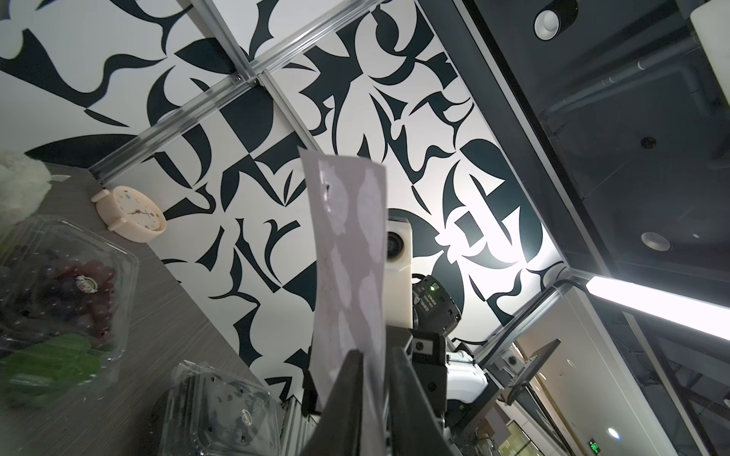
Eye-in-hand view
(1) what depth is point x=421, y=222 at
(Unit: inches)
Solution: 30.4 in
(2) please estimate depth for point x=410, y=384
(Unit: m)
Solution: 0.073 m
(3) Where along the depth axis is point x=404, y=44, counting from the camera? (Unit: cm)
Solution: 75.2 cm
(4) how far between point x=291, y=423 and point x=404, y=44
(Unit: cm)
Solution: 103.0 cm
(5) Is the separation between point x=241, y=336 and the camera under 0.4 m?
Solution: No
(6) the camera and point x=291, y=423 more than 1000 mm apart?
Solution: No
